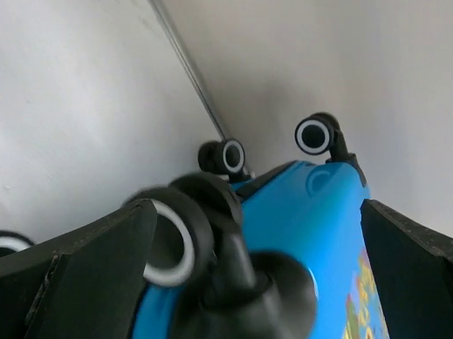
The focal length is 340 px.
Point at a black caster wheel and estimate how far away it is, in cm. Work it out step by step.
Position in the image: (223, 159)
Edges: (198, 156), (244, 156)
Span in the image = 244 - 198 = 46 px
Physical span ≈ 6.6 cm
Depth = focal length × physical span / span in the image = 340 × 6.6 / 46 = 48.8 cm
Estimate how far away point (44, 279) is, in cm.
7.6
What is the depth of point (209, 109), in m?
0.559
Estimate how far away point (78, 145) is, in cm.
32.0
